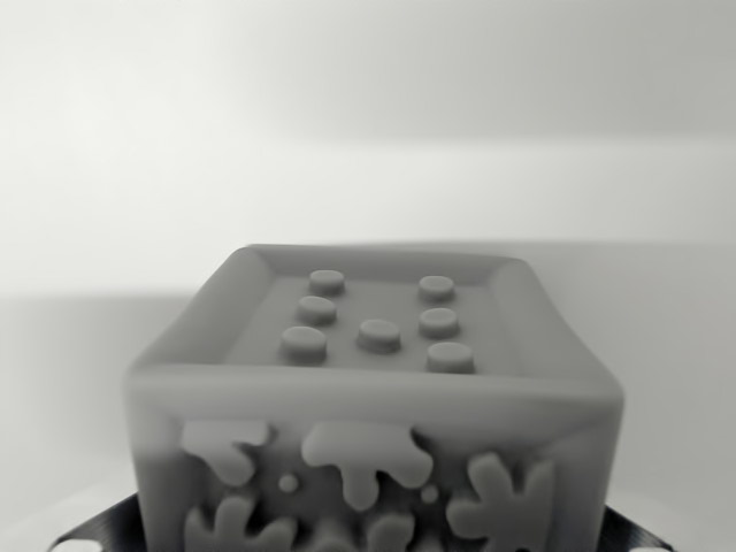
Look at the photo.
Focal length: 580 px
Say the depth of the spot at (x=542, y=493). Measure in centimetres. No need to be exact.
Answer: approx. 8 centimetres
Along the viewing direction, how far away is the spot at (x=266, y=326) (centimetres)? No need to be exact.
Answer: approx. 9 centimetres
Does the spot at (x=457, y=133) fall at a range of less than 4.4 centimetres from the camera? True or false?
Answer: false
